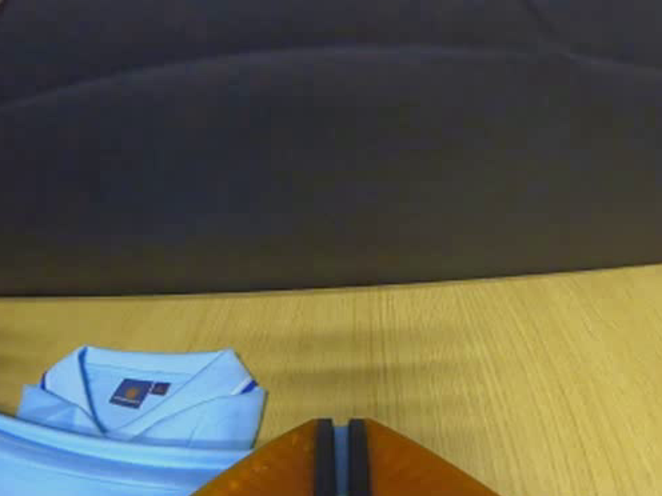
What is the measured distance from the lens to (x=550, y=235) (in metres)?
0.295

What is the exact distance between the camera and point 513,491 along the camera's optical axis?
0.167 metres

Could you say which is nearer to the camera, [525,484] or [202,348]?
[525,484]

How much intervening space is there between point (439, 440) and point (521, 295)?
169 millimetres

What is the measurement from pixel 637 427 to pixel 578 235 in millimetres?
187

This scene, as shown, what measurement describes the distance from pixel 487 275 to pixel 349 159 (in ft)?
0.590

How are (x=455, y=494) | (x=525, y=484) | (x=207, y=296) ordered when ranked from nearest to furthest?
(x=455, y=494) < (x=525, y=484) < (x=207, y=296)

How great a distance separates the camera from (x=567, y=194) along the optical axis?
259 millimetres

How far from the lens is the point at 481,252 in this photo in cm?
31.3

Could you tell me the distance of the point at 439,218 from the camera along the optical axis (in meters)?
0.285

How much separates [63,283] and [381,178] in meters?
0.347

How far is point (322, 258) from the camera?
0.324m

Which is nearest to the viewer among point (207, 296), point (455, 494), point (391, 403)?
point (455, 494)

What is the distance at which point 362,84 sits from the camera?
20.5 cm

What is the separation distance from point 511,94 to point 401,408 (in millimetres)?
231

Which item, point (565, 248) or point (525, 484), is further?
point (565, 248)

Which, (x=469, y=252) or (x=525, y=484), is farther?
(x=469, y=252)

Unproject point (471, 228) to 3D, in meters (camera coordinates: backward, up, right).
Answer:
(-0.293, 0.018, 0.106)

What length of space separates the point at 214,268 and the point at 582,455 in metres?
0.326

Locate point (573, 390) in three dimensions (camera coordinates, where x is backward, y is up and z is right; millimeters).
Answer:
(-221, -106, 166)

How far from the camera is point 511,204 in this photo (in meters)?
0.271

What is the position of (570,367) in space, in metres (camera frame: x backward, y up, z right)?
(-0.239, -0.094, 0.172)

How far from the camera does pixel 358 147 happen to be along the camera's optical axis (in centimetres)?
24.0
